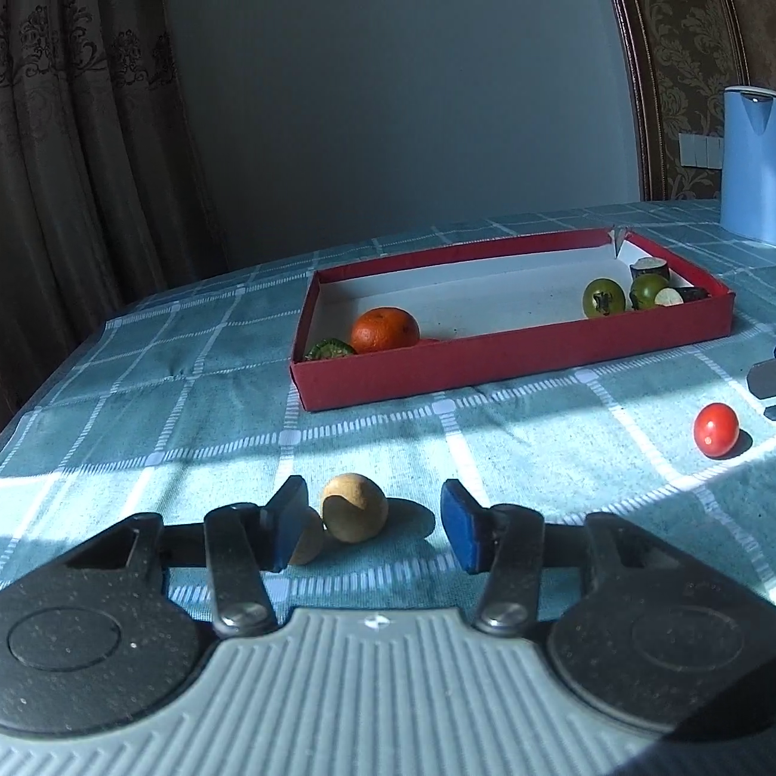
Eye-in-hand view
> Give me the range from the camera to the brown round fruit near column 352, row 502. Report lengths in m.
0.163 m
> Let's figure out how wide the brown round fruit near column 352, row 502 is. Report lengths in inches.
1.0 in
